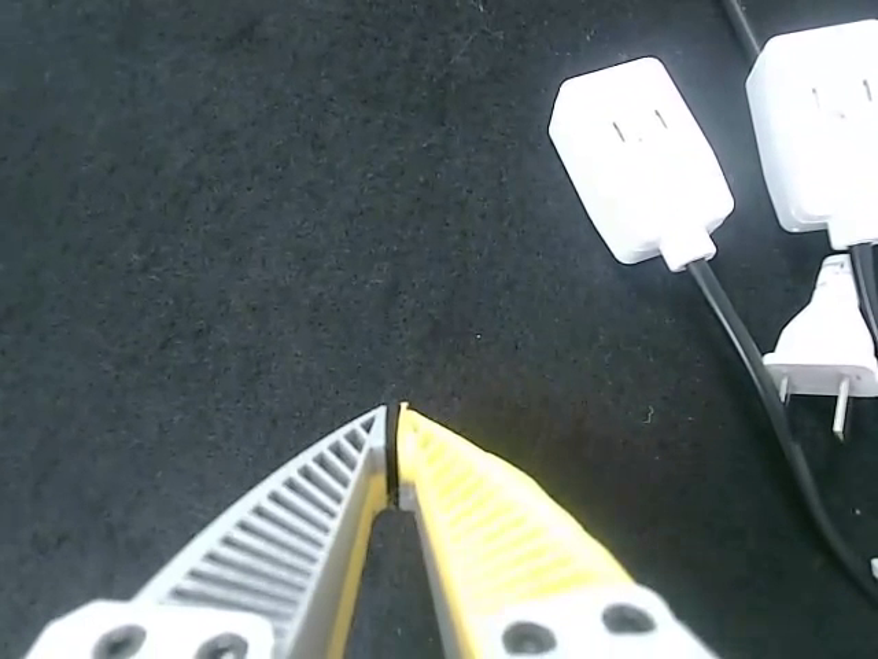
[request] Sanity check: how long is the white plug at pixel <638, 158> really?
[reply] 55 millimeters, roughly.
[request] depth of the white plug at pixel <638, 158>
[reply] The camera is 158 millimeters from the white plug at pixel <638, 158>.
